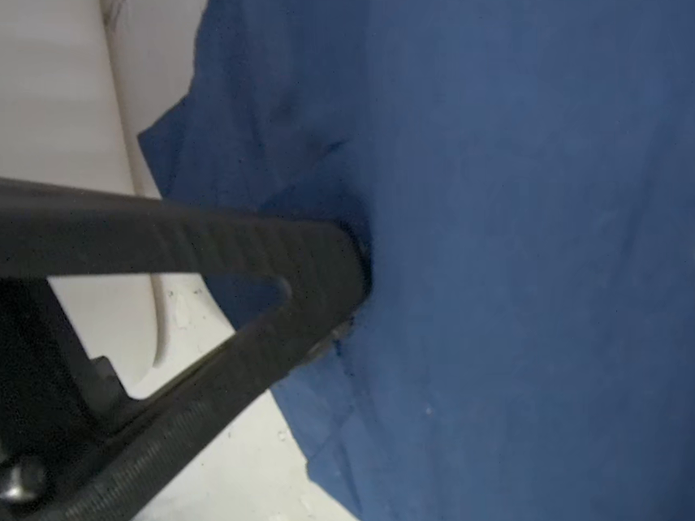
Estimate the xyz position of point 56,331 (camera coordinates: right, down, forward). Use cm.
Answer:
(-5.1, 1.3, 12.1)

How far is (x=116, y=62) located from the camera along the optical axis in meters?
0.229

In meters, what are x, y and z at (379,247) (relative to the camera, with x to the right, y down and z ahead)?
(0.007, -0.002, 0.104)

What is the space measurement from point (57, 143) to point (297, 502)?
0.467 feet

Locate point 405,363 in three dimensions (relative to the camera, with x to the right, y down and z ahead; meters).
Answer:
(0.011, 0.018, 0.103)

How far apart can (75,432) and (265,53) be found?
0.076 metres

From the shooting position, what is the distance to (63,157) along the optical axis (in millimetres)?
227

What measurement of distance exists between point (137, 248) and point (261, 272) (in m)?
0.019

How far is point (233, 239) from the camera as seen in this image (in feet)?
0.340

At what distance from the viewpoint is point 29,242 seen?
9.8cm

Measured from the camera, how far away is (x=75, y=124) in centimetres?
22.9

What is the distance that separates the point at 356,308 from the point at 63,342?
54 mm

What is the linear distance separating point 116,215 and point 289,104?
0.038 meters

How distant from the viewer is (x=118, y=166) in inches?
9.41

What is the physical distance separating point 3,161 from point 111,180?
0.101 feet

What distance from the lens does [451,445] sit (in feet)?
0.316

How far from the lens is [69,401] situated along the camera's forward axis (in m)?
0.119

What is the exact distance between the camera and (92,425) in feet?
0.395
